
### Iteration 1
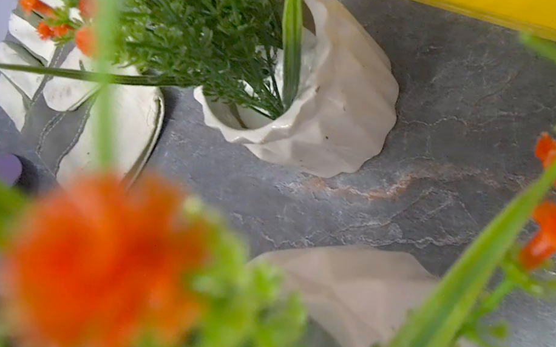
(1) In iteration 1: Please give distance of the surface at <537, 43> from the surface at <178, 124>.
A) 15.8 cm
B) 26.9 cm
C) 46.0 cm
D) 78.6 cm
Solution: B
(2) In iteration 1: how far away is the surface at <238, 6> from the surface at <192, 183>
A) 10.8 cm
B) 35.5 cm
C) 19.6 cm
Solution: C

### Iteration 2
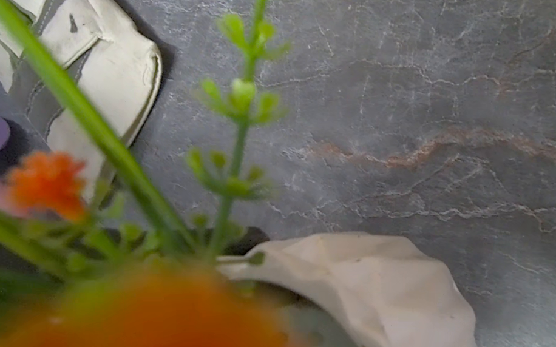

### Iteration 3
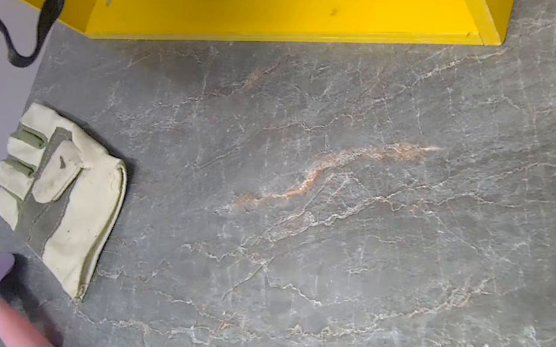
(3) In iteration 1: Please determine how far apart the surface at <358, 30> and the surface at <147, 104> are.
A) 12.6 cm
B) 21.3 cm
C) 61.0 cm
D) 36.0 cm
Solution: B
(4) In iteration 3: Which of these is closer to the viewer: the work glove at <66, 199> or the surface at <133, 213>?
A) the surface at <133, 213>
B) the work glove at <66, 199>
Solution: A
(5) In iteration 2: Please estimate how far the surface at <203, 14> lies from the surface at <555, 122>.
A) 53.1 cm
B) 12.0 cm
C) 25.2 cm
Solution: C
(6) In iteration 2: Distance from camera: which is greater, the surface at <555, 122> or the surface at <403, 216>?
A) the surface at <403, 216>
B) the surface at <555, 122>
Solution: A
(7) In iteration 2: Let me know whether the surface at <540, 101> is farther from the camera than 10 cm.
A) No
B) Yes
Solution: B
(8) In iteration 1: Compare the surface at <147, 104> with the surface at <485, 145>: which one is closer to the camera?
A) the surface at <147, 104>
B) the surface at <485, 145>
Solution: B
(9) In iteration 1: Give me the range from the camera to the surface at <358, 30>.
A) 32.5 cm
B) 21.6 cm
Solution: B
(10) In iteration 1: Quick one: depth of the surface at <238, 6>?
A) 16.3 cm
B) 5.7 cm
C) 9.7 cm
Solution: A
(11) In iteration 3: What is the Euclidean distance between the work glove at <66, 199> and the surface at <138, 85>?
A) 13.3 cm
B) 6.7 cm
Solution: A
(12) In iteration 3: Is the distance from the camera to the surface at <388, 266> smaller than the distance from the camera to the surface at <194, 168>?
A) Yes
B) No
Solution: A
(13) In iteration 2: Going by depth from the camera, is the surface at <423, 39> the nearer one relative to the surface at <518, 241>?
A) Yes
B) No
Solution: B
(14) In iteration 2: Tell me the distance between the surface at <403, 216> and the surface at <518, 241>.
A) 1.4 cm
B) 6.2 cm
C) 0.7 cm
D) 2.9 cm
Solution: B
